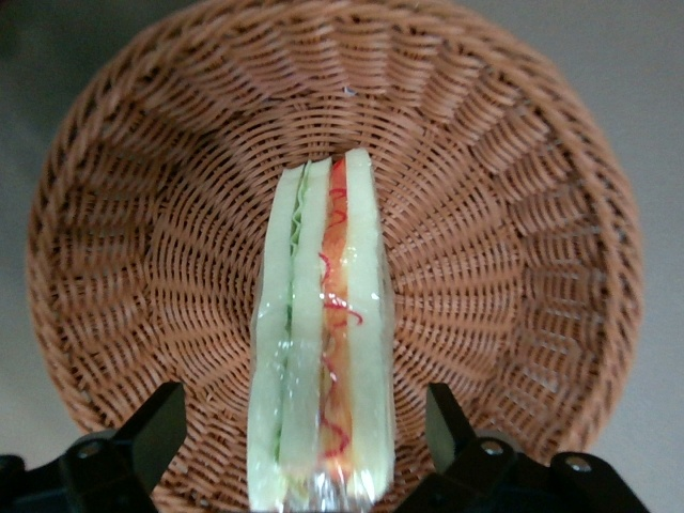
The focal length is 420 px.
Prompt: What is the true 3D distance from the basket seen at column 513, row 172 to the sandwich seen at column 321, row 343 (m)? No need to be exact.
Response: My estimate is 0.13 metres.

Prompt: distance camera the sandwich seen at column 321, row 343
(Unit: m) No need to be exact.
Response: 0.15 metres from the camera.

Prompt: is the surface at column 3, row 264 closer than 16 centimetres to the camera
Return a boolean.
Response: false

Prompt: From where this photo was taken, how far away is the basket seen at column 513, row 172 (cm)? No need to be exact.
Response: The camera is 20 centimetres from the basket seen at column 513, row 172.

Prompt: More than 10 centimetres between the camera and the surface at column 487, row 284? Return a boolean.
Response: true

